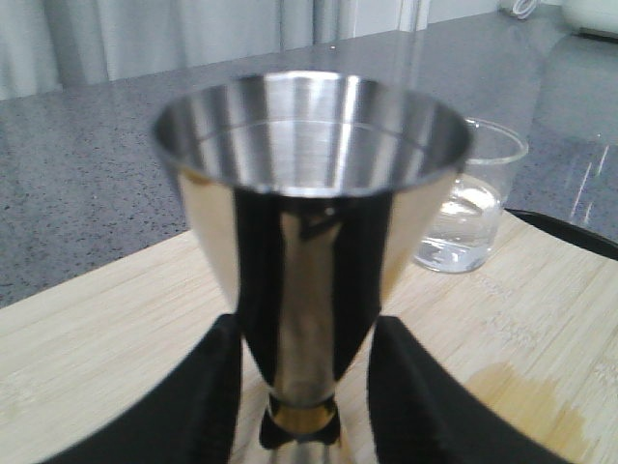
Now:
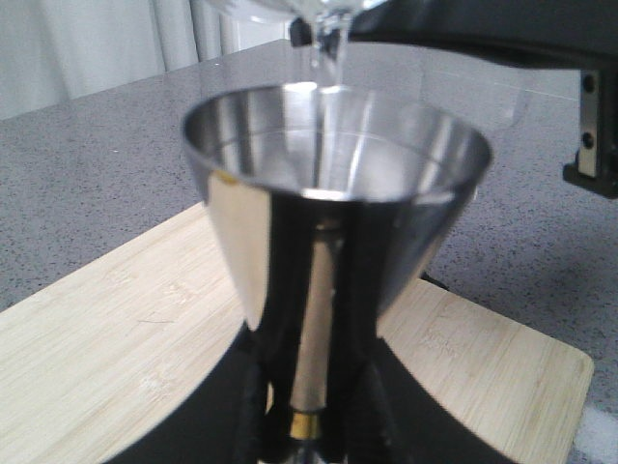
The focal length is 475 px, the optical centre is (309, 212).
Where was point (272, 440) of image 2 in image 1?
on the gripper
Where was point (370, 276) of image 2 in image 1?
on the gripper
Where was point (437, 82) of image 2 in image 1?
[583, 77]
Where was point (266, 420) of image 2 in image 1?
on the gripper
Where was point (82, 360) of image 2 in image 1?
hidden
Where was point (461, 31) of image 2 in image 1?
moved
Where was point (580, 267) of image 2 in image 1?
out of view
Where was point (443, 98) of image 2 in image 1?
[595, 91]
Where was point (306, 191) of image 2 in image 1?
moved
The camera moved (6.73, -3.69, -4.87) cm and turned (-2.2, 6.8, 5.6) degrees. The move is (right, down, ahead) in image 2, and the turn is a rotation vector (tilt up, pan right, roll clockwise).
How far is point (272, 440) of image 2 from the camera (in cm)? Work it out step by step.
In image 1: it moves with the camera, so can't triangulate
Estimated depth ≈ 6.6 cm
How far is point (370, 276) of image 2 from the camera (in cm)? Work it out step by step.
In image 1: it moves with the camera, so can't triangulate
Estimated depth ≈ 7.0 cm
